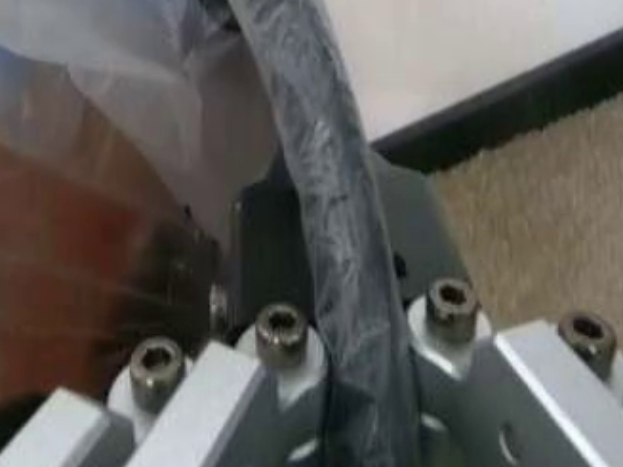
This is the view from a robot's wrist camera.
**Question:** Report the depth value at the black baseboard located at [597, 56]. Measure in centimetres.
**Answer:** About 53.7 cm.

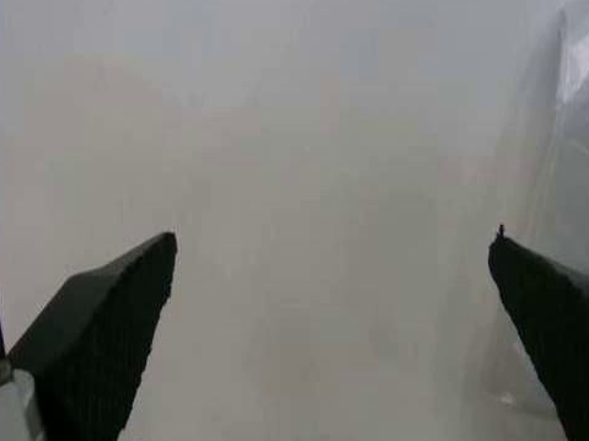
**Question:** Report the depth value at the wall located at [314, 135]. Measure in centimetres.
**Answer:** About 44.1 cm.

